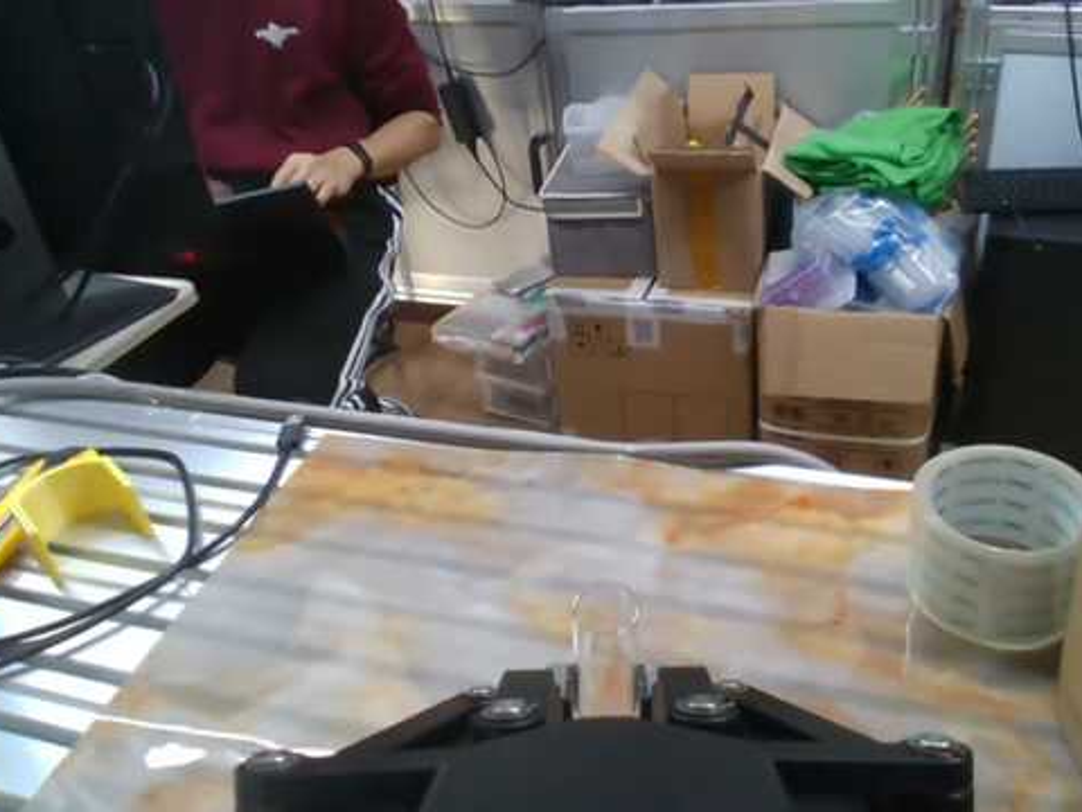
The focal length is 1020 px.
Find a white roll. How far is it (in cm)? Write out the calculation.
Location: (1001, 497)
Endpoints: (975, 642), (1008, 446)
Span in the image = sqrt((1008 - 975)^2 + (642 - 446)^2) = 199 px
Physical span: about 10.9 cm
Depth = focal length * physical span / span in the image = 1020 * 10.9 / 199 = 55.9 cm
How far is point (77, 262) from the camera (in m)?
0.994
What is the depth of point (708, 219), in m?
1.724
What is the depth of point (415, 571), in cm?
60.4
